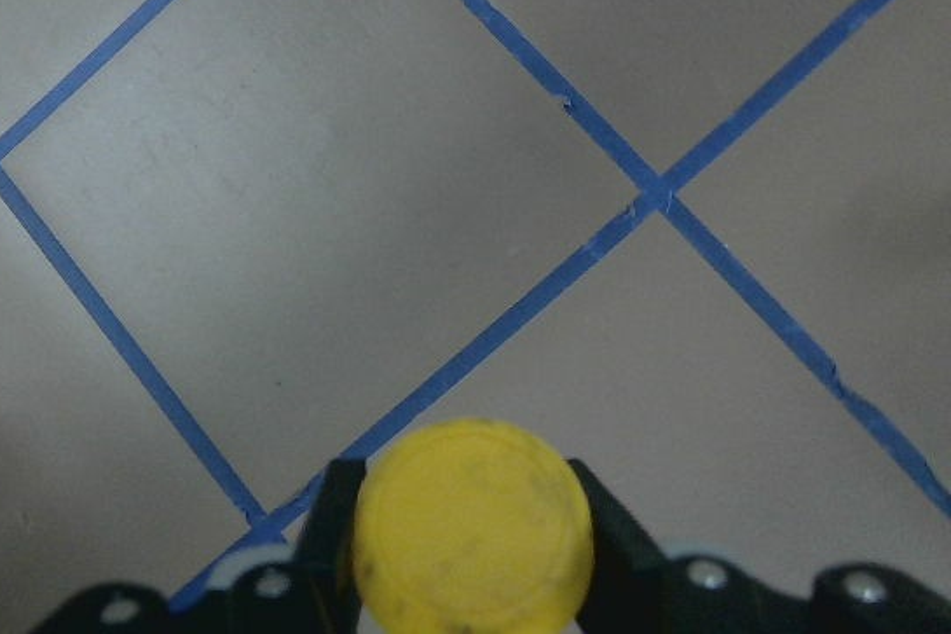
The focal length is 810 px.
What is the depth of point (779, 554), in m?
0.35
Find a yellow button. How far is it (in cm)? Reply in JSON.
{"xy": [472, 521], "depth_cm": 13.0}
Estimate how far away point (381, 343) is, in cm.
38.4
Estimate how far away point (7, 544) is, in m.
0.41
